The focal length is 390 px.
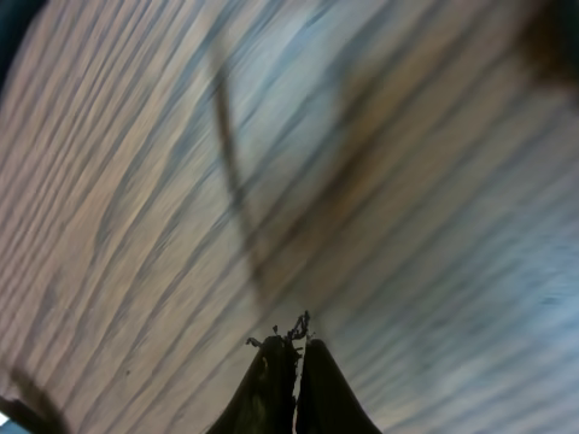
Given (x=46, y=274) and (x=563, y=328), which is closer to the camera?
(x=563, y=328)

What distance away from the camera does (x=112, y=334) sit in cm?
14.9

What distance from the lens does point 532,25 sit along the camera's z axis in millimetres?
87

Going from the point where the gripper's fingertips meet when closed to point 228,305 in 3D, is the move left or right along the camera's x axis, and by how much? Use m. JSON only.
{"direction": "left", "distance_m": 0.023}

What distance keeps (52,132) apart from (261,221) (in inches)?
2.86

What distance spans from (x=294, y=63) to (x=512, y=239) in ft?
0.247

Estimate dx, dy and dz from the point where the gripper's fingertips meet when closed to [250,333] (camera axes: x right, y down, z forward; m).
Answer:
(-0.016, 0.005, 0.039)

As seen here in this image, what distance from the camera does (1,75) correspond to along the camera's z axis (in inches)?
4.84

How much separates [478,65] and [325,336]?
0.091m

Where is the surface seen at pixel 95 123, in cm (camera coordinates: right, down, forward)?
(-5.9, -2.9, 12.1)

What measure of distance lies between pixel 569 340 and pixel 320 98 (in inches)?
3.92

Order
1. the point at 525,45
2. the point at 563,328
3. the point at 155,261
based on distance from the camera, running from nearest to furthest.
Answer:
1. the point at 525,45
2. the point at 563,328
3. the point at 155,261

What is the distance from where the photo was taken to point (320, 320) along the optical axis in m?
0.126

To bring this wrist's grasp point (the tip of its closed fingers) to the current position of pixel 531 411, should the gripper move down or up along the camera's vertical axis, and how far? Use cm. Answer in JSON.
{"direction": "down", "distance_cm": 2.7}

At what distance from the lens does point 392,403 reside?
13.1 centimetres

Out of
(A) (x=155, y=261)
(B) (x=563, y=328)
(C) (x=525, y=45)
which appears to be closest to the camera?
(C) (x=525, y=45)

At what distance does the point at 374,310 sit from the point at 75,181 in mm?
105

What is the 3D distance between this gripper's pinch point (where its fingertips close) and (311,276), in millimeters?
31

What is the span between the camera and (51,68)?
0.118 meters

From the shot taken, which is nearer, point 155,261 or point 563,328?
point 563,328

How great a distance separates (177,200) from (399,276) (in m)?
0.072

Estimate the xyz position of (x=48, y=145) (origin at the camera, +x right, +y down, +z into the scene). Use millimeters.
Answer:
(-77, -23, 128)

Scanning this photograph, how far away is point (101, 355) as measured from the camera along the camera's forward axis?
0.154 metres

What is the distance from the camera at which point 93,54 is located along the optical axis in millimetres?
114

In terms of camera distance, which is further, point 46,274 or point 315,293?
point 46,274

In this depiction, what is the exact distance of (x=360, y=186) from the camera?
109mm

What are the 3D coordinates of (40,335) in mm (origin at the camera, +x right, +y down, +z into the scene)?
(-99, 47, 159)
